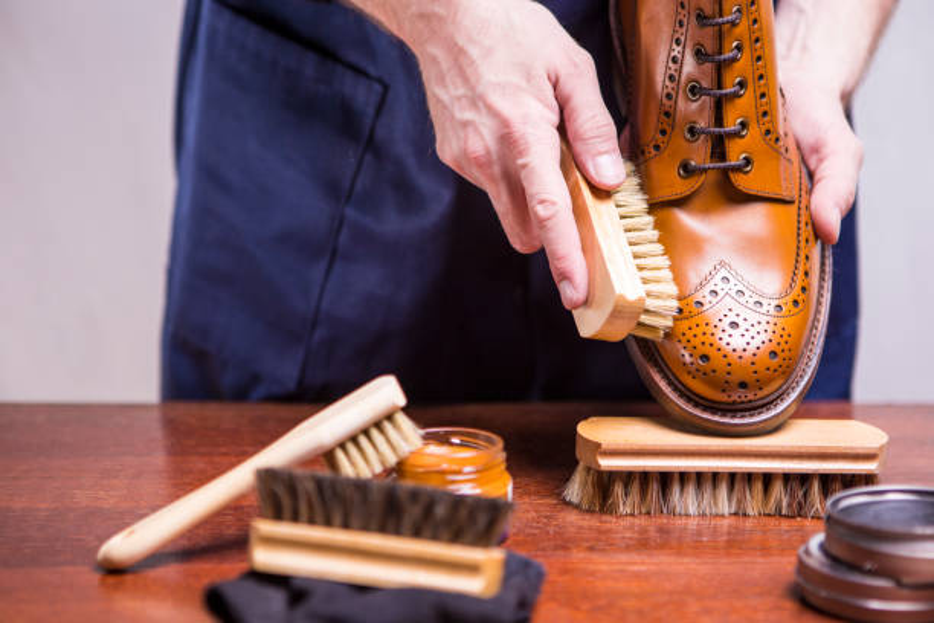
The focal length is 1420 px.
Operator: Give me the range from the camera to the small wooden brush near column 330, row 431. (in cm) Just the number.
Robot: 74.0
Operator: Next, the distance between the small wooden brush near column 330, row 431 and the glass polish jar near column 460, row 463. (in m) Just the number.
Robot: 0.073
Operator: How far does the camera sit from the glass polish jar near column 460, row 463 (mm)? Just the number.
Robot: 763
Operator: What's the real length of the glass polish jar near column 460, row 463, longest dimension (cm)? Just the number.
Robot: 5.6
